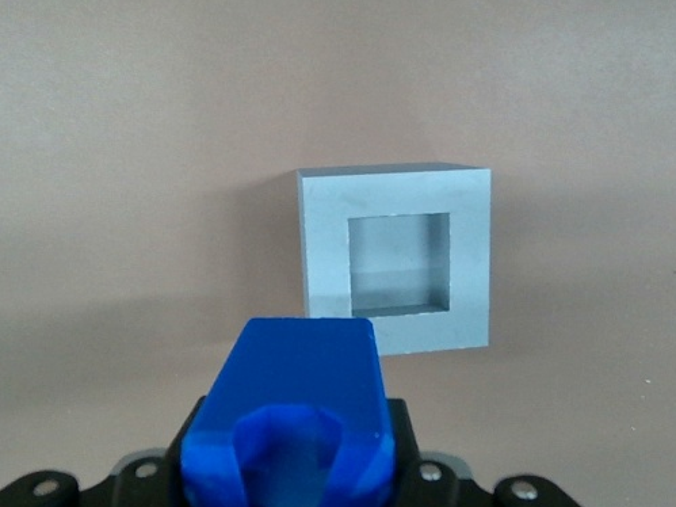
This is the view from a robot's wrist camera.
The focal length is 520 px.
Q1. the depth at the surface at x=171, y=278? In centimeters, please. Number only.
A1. 31.7

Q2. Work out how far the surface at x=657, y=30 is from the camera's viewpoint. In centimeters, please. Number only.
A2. 32.0

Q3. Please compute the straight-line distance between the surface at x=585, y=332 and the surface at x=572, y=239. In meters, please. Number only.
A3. 0.067

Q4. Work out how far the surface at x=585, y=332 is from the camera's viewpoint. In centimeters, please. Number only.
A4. 35.8

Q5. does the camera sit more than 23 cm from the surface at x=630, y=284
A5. yes

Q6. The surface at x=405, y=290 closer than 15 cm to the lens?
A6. no

